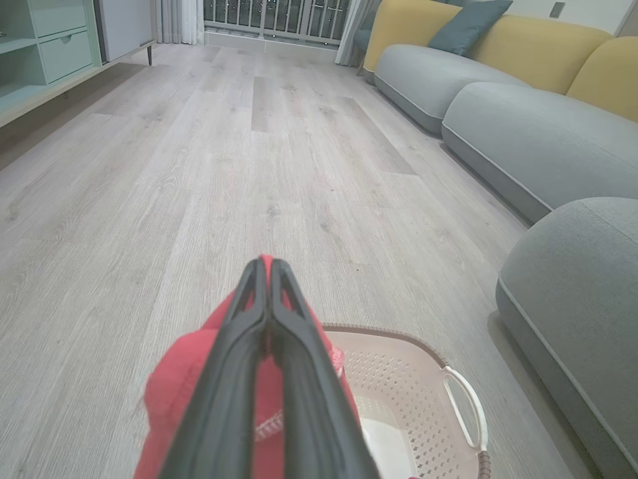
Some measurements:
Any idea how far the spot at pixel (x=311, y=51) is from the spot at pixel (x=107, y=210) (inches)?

approx 137.8in

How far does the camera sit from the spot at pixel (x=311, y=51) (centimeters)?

Approximately 364.3cm.

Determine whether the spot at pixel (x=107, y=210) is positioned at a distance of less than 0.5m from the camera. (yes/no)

No.

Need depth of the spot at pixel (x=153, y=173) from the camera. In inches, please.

It's about 42.4in away.

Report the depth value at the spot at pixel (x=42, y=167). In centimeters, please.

Maybe 96.4cm.

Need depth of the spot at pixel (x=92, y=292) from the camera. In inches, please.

25.5in from the camera.

